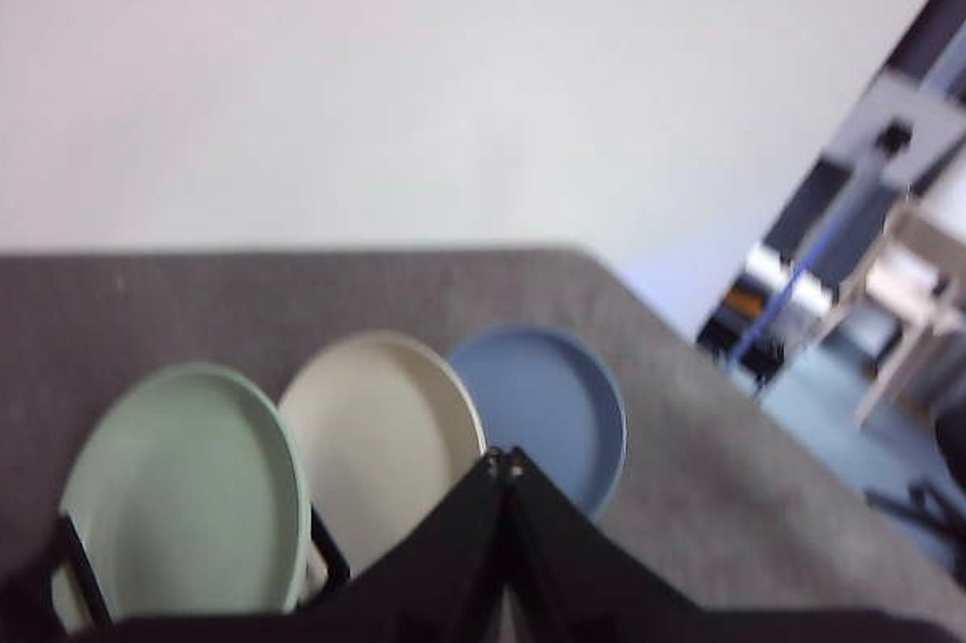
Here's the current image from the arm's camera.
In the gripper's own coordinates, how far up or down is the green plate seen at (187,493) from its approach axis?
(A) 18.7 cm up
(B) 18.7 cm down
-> B
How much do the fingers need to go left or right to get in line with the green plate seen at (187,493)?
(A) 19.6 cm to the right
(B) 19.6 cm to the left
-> B
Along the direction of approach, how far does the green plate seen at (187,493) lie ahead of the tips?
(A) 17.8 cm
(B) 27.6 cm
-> B
